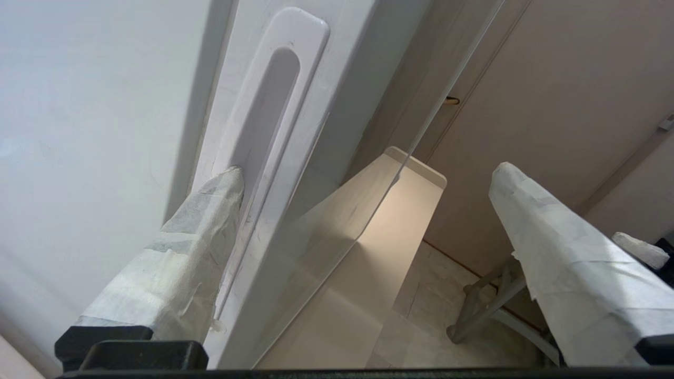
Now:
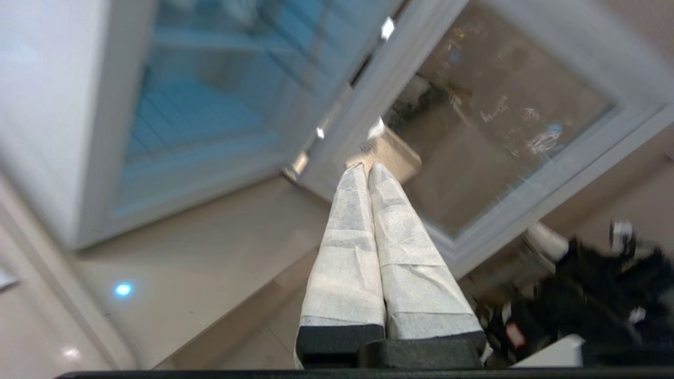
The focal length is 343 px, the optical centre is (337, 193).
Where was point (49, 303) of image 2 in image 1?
out of view
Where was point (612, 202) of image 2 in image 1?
[624, 183]
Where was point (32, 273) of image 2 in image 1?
out of view
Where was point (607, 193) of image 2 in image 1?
[617, 175]
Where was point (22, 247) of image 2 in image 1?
out of view
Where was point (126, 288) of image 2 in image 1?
out of view
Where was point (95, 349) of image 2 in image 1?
out of view
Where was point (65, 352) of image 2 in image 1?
out of view
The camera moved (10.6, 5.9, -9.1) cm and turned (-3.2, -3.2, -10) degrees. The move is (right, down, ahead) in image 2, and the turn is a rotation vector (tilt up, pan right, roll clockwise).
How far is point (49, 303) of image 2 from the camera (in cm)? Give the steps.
Same point in image 1: out of view, so can't triangulate
Depth by eye: about 29.5 cm
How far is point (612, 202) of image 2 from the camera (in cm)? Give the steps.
Same point in image 1: (624, 183)
Lens distortion: small
Without the rotation = (624, 183) rotated by (3.2, 3.2, 10) degrees = (657, 217)
Parallax in x = 657 - 612 = 45 px
Pixels from centre = 657 - 337 = 320 px
Depth = (focal length * move right - pixels from centre * move ahead) / parallax = (343 * 10.6 - 320 * (-9.1)) / 45 = (3635.8 - (-2912)) / 45 = 6547.8 / 45 = 145.5 cm
